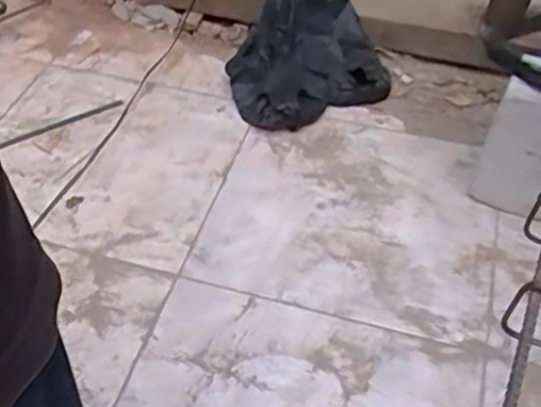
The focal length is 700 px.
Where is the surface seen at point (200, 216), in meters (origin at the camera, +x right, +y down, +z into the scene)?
(-0.102, 0.019, 1.010)

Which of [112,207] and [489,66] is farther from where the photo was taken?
[489,66]

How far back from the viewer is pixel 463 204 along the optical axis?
3.490 ft

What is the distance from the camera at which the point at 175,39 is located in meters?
1.38

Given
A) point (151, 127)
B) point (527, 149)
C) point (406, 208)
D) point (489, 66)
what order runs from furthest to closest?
point (489, 66) > point (151, 127) > point (406, 208) > point (527, 149)

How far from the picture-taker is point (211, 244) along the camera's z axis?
97.7 cm

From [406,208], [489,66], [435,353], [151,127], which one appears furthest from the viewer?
[489,66]

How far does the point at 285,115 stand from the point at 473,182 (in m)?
0.31

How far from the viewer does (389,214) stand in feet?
3.37

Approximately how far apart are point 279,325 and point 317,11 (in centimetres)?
66.0

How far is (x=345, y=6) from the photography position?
131.1cm

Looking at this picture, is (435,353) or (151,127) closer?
(435,353)

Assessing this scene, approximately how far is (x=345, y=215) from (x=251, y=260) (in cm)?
16.5

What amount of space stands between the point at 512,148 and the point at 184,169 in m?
0.48

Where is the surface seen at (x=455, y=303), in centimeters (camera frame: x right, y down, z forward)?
(23.8, 12.9, 91.1)

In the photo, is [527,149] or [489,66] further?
[489,66]

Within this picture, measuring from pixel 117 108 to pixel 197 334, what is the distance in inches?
19.91

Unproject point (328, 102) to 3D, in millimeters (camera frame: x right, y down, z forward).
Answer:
(99, -173, 1234)

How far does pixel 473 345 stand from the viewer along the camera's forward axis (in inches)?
34.40

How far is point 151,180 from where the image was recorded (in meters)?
1.06

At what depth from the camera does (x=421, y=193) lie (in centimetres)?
107.7

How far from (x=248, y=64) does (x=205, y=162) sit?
220mm

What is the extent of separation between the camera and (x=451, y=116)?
1255mm
